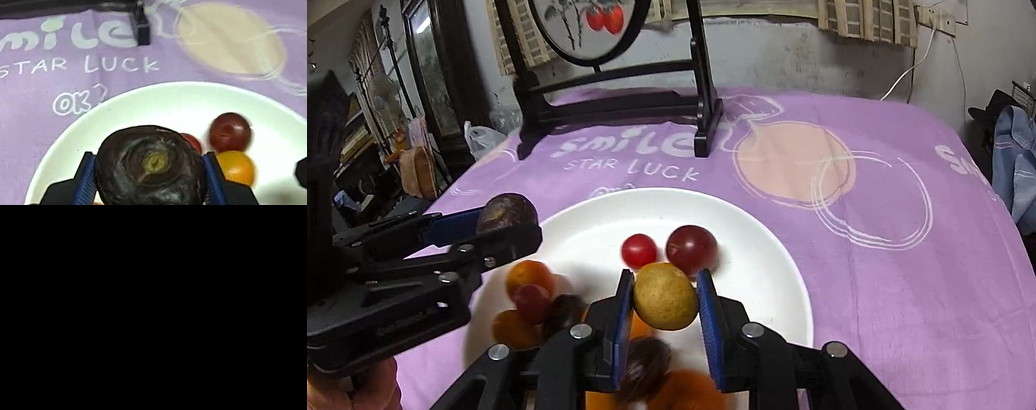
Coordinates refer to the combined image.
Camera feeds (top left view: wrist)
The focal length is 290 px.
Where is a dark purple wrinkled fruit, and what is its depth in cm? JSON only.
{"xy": [150, 178], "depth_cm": 10.5}
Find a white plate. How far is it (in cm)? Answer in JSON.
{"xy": [280, 115], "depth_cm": 24.7}
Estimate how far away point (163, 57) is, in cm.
35.4
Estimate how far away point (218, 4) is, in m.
0.44
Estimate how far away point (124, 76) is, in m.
0.32
